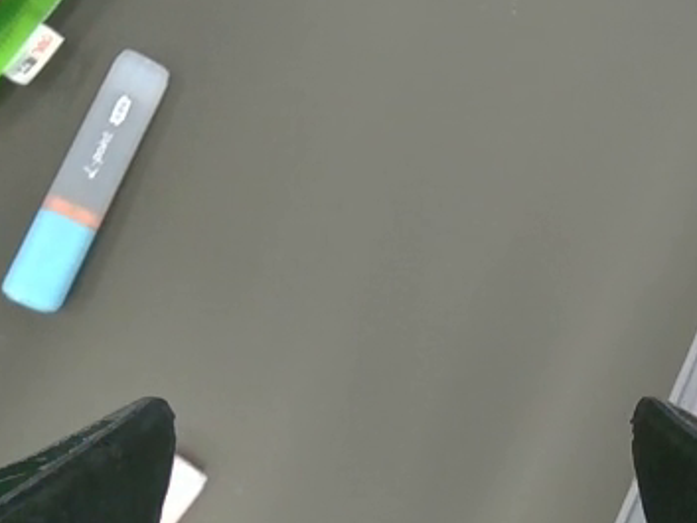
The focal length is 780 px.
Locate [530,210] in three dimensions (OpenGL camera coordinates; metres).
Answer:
(0.102, 0.029, -0.428)

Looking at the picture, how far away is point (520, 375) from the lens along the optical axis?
421 mm

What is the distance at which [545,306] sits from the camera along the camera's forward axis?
42.9cm

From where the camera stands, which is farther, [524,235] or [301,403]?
[524,235]

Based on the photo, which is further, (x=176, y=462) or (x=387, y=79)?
(x=387, y=79)

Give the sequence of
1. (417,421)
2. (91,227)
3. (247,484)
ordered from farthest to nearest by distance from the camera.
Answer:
1. (417,421)
2. (247,484)
3. (91,227)

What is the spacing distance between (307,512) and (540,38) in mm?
285

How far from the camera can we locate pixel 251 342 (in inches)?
14.72

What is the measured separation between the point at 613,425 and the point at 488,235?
0.461 ft

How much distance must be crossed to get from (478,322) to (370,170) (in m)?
0.100

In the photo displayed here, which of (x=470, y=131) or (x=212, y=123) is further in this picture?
(x=470, y=131)

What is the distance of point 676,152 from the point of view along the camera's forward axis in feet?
1.528

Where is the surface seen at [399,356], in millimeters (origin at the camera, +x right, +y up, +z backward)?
(27, -49, -398)

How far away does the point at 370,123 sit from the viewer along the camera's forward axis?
15.67 inches

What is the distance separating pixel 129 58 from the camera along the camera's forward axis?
0.351 metres

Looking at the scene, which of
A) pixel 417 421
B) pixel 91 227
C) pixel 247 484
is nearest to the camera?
pixel 91 227

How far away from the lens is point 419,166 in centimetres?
40.6

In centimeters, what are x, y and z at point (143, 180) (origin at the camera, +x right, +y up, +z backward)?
(-9.2, 3.6, -36.1)

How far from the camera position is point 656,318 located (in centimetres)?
45.6

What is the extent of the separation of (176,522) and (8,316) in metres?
0.117

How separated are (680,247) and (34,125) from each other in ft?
1.190

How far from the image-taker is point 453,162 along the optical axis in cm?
41.2

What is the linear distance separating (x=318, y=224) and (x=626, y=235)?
191 mm
